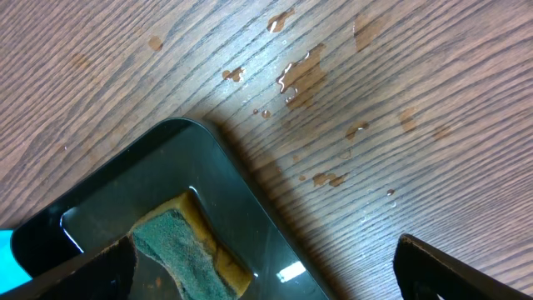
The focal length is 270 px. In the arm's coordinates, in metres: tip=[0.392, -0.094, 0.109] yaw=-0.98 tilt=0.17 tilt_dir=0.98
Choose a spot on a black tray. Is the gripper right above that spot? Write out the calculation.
Black tray: pixel (178, 161)
Going straight down, the gripper lands at: (275, 155)
Offset right in the image ~ -0.076 m
Offset up in the image ~ -0.007 m
Image right, in the arm's axes = (cos(yaw), sin(yaw)) = (cos(-0.98), sin(-0.98)) = (0.557, -0.830)
Image up, in the arm's axes = (-sin(yaw), cos(yaw)) = (0.830, 0.557)
Move = offset right * image right + offset up * image up = -0.076 * (0.557, -0.830) + (-0.007) * (0.830, 0.557) = (-0.048, 0.059) m
Target = tip + move = (0.392, -0.094) + (-0.048, 0.059) = (0.344, -0.035) m
Length of the move = sqrt((-0.048)**2 + 0.059**2) = 0.076 m
Lined up (within 0.02 m)? 0.076 >= 0.02, so no
